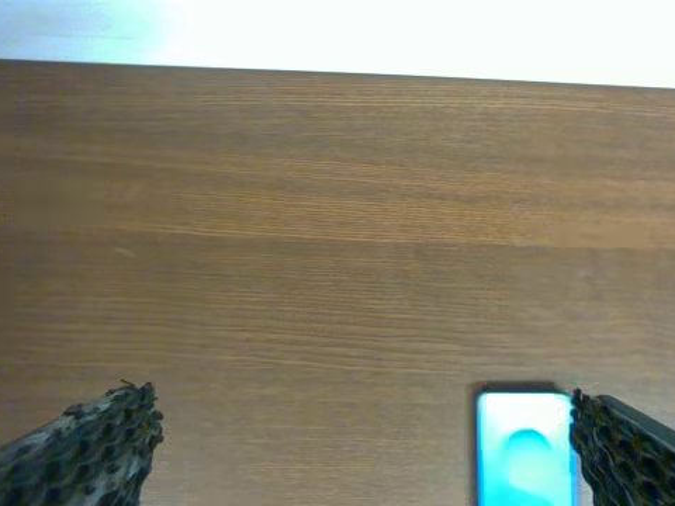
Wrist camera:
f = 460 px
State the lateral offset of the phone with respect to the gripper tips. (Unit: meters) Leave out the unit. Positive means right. 0.12
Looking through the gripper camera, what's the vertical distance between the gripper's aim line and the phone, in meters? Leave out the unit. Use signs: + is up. -0.22
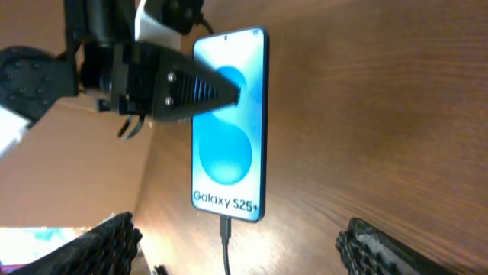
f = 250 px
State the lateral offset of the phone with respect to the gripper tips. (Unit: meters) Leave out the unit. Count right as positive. -0.01
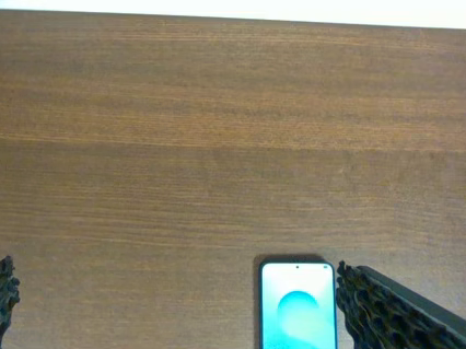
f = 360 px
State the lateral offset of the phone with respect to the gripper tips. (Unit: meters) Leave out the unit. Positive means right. 0.11
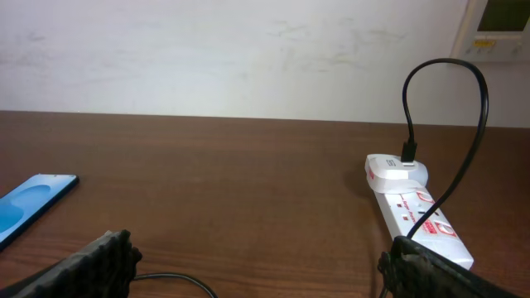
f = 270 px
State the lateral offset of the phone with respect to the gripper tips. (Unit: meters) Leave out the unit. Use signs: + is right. -0.32
